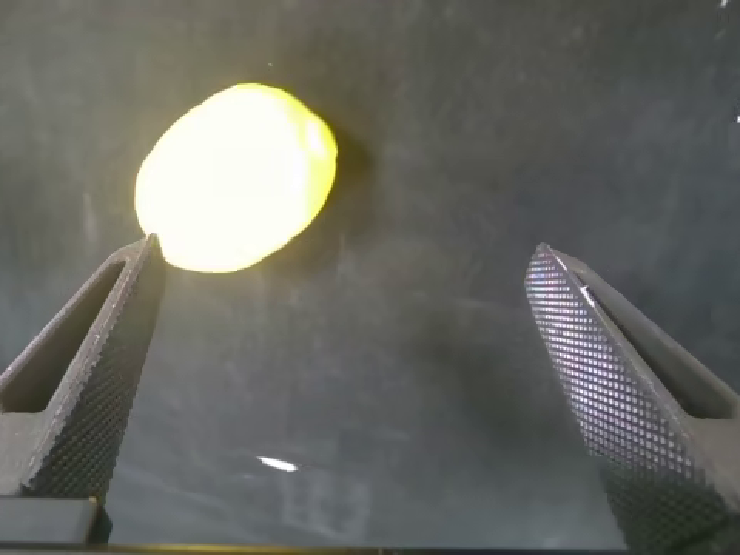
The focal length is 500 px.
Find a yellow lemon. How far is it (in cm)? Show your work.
Position in the image: (238, 170)
Edge pixels: (186, 115), (285, 242)
Size in pixels = sqrt((285 - 186)**2 + (242 - 115)**2) = 161 px
Real size ~ 5.8 cm
Distance = focal length * real size / size in pixels = 500 * 5.8 / 161 = 18.0 cm
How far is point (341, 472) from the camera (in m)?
0.269
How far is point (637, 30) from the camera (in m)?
0.164
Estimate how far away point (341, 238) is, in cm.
22.2
